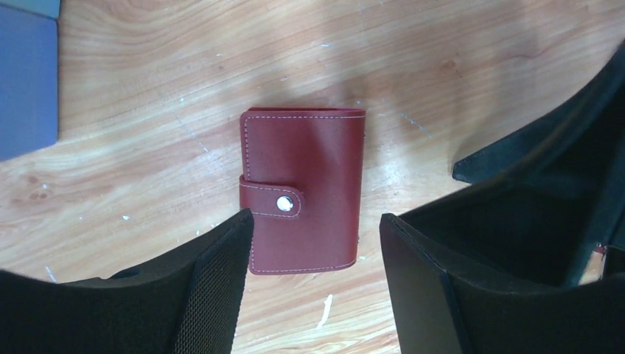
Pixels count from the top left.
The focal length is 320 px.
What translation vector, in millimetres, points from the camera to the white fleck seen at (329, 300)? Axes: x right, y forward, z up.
8, 248, -94

